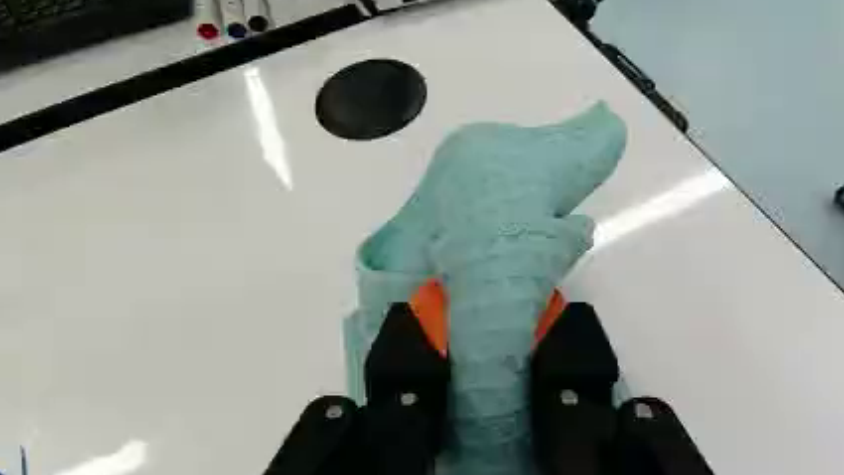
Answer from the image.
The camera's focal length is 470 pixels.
Q1. Can you estimate how wide the black disc @ [376, 96] actually is?
A1. 9 cm

Q2. Not the pixel distance, the real one: how far is the black disc @ [376, 96] from the blue-green towel @ [487, 225]?
A2. 27 cm

Q3. What's farther from the viewpoint: the blue-green towel @ [487, 225] or the black disc @ [376, 96]?
A3. the black disc

